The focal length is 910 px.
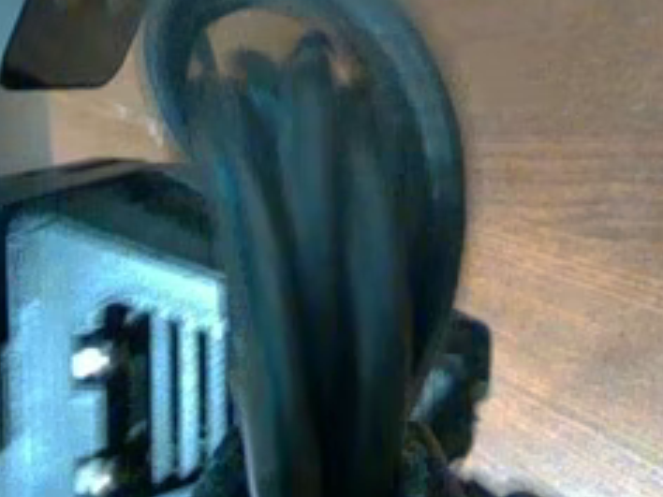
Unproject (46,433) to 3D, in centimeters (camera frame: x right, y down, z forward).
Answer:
(-4.6, 3.0, 15.2)

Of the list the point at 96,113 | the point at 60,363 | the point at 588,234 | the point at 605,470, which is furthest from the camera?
the point at 96,113

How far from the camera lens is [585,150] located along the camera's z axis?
1.138 feet

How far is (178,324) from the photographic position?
0.147 meters

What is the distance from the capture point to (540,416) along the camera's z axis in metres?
0.335

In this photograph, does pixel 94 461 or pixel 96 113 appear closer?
pixel 94 461

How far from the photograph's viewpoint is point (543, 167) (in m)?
0.368

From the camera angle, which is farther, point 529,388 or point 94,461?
point 529,388

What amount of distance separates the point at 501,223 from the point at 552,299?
5.2 centimetres

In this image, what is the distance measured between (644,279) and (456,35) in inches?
7.86

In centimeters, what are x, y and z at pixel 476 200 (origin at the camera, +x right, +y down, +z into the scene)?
(6.5, -2.2, 40.8)

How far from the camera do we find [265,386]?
85mm

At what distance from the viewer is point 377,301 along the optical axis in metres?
0.088

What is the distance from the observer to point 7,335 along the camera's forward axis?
15.1 cm

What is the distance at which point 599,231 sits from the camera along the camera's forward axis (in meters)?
0.330

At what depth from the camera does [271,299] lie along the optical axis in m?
0.086

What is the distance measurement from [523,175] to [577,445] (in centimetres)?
11.6

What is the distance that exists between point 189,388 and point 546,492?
208 millimetres

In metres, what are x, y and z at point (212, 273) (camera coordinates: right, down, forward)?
(-0.019, 0.004, 0.145)

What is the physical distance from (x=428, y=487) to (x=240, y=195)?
0.032 metres

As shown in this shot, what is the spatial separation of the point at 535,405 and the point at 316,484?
26.9 centimetres

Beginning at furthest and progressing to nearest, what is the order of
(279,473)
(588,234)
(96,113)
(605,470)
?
1. (96,113)
2. (588,234)
3. (605,470)
4. (279,473)
